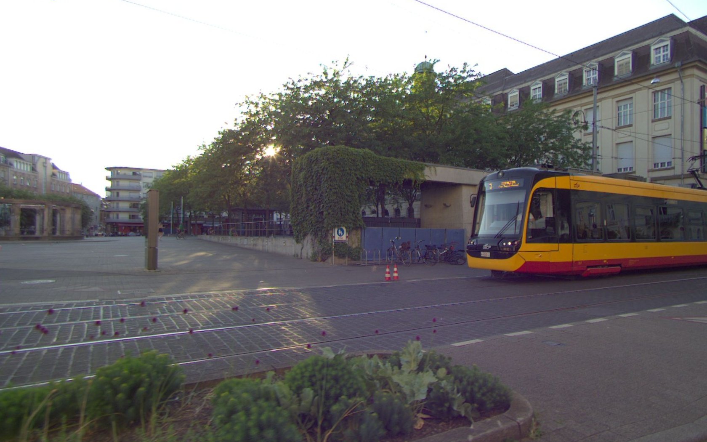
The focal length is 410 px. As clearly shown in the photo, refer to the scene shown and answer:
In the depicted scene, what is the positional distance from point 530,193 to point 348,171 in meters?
8.31

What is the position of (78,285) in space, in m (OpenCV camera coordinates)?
(-7.24, 1.63, 10.77)

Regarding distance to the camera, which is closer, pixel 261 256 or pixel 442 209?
pixel 261 256

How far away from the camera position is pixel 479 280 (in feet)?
39.8

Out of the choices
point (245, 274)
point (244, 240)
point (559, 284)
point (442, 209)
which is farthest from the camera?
point (244, 240)

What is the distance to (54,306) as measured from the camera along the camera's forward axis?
25.2 feet

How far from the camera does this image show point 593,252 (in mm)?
13407

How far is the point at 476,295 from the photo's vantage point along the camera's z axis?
31.0 feet

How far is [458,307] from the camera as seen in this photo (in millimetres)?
8137

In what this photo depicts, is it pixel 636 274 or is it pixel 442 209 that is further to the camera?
pixel 442 209

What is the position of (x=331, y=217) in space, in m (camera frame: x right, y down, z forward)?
(-0.97, -0.14, 18.03)

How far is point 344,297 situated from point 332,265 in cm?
857

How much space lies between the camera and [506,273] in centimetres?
1291

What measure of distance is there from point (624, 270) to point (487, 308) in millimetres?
11073

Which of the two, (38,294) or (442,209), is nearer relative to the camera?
(38,294)

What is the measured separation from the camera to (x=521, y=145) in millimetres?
33049

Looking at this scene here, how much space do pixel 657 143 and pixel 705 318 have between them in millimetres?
43600

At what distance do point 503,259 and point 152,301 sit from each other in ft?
31.2

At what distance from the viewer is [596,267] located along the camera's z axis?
44.3 ft

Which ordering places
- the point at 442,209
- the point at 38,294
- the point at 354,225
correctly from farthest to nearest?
the point at 442,209 > the point at 354,225 > the point at 38,294

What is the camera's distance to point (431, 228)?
21.4m

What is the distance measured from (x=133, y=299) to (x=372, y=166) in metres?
12.6

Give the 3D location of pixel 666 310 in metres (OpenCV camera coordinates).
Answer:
(5.85, 1.61, 7.82)
